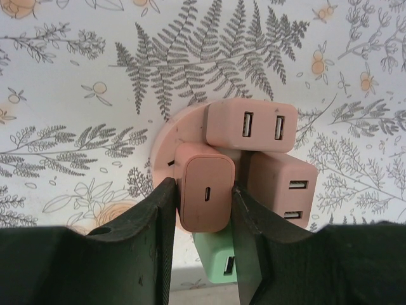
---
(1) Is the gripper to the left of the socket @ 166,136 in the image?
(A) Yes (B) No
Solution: B
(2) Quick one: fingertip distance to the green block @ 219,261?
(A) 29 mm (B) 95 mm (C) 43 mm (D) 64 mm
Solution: C
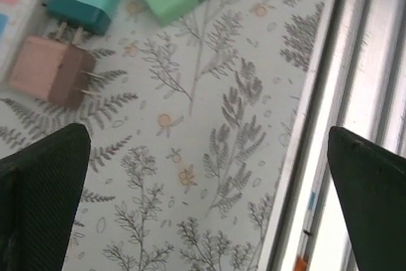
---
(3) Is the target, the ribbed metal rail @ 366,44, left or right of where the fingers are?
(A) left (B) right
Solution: B
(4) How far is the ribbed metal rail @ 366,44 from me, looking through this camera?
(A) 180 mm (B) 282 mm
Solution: B
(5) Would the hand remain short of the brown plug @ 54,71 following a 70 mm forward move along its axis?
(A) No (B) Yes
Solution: B
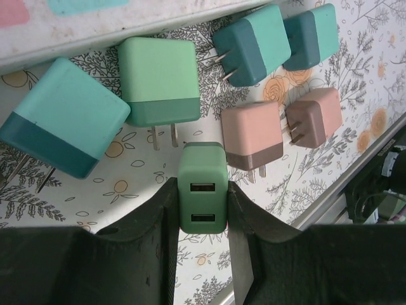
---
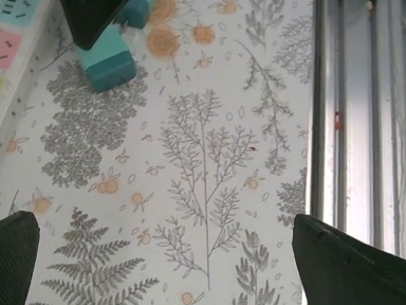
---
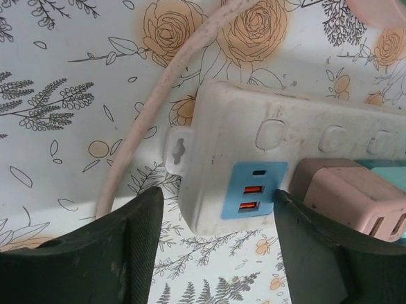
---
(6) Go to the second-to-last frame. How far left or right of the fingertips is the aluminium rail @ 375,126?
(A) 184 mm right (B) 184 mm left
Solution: A
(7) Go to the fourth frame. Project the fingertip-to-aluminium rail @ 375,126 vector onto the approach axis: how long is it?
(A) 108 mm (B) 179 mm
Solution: B
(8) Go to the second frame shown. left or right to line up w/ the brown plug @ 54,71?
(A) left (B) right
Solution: A
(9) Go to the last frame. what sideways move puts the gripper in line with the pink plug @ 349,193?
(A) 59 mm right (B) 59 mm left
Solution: A
